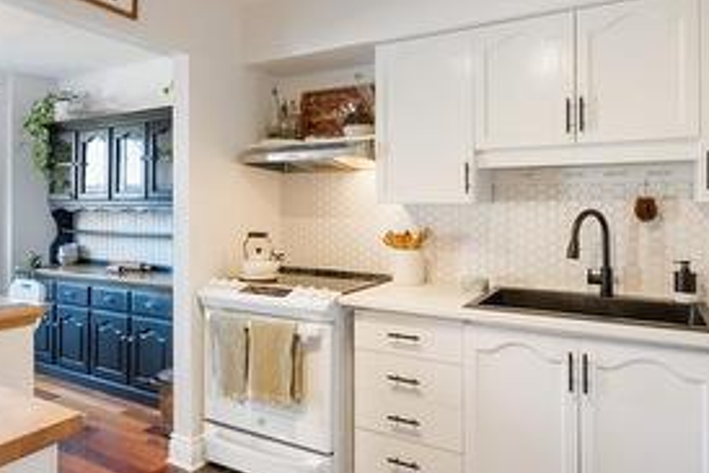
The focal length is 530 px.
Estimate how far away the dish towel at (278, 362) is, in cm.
243.0
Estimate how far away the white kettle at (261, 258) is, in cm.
287.6
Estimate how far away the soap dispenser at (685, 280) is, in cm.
213.1
